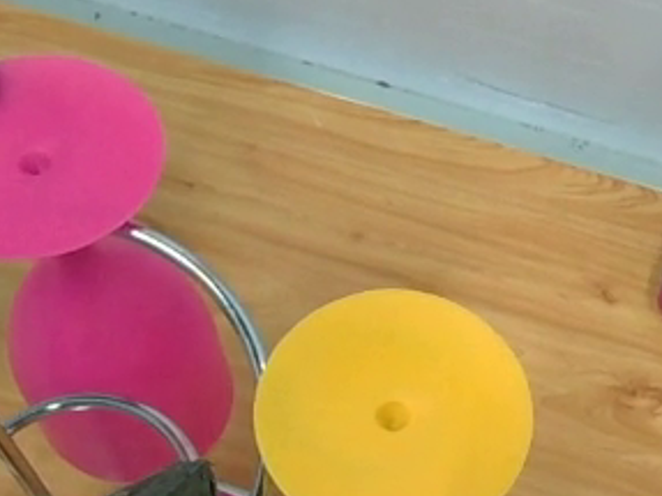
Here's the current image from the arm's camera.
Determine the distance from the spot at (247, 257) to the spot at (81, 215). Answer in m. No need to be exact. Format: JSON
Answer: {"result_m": 0.28}
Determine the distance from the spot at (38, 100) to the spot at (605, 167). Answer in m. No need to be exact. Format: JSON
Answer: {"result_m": 0.40}
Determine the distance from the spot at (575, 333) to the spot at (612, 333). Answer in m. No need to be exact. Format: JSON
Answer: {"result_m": 0.02}
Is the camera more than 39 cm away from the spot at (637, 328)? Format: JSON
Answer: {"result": true}
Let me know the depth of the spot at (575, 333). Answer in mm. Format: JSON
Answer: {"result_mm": 556}
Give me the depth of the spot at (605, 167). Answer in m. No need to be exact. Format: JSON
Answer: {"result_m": 0.63}
